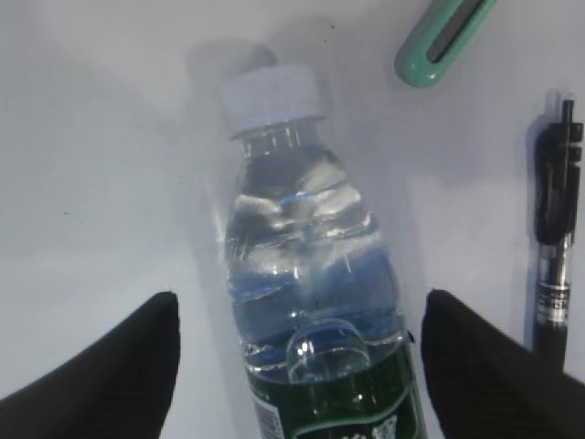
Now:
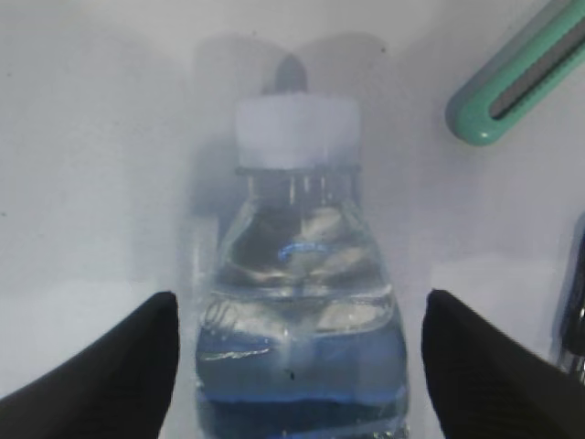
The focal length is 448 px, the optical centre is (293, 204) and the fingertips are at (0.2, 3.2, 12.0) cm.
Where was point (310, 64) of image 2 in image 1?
[279, 50]
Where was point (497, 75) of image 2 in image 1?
[428, 29]
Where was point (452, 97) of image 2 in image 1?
[397, 53]
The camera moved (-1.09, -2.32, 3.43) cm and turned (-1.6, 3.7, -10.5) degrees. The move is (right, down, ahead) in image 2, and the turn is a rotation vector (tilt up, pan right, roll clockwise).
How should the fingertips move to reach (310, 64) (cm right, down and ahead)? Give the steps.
Match in image 1: (279, 50)
Lens distortion: small
With the camera's turn undone = (279, 50) rotated by (1.6, -3.7, 10.5) degrees = (280, 33)
Shift in y = 33 − 64 = -31 px
Pixels from centre = 33 − 204 = -171 px
Depth = (focal length × move down − pixels from centre × move ahead) ÷ shift = (448 × (-2.32) − (-171) × 3.43) ÷ (-31) = (-1039.36 − (-586.53)) ÷ (-31) = -452.83 ÷ (-31) = 14.6 cm
Right of the camera = (x − centre x) × depth ÷ focal length = (310 − 293) × 14.6 ÷ 448 = 0.6 cm
Down from the camera = (y − centre y) × depth ÷ focal length = (64 − 204) × 14.6 ÷ 448 = -4.6 cm
Offset = (right, down, depth) − fingertips = (0.6, -4.6, 14.6) − (0.2, 3.2, 12.0) = (0.4, -7.8, 2.6) cm
Between the fingers? no
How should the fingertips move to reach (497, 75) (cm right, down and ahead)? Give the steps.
Match in image 1: (428, 29)
Lens distortion: small
With the camera's turn undone = (428, 29) rotated by (1.6, -3.7, 10.5) degrees = (429, 43)
Shift in x = 429 − 497 = -68 px
Pixels from centre = 429 − 293 = 136 px
Depth = (focal length × move right − pixels from centre × move ahead) ÷ shift = (448 × (-1.09) − 136 × 3.43) ÷ (-68) = (-488.32 − 466.48) ÷ (-68) = -954.8 ÷ (-68) = 14.0 cm
Right of the camera = (x − centre x) × depth ÷ focal length = (497 − 293) × 14.0 ÷ 448 = 6.4 cm
Down from the camera = (y − centre y) × depth ÷ focal length = (75 − 204) × 14.0 ÷ 448 = -4.0 cm
Offset = (right, down, depth) − fingertips = (6.4, -4.0, 14.0) − (0.2, 3.2, 12.0) = (6.2, -7.2, 2.0) cm
Between the fingers? no
